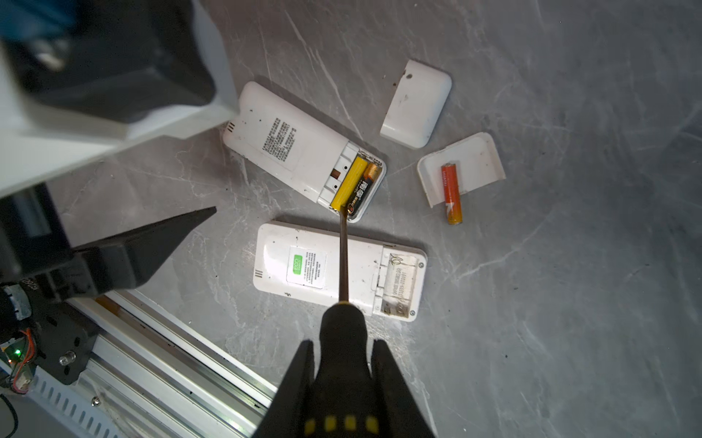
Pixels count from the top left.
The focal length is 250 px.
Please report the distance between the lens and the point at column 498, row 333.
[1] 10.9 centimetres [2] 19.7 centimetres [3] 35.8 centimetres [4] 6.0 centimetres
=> 2
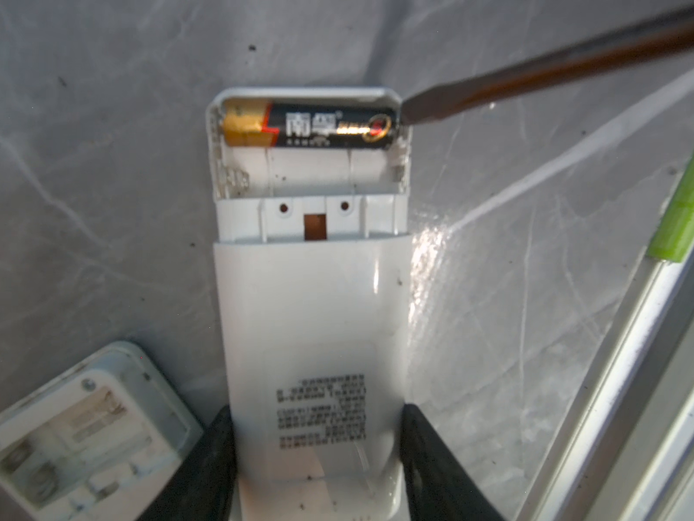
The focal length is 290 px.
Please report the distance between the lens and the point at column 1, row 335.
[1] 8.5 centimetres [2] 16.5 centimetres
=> 1
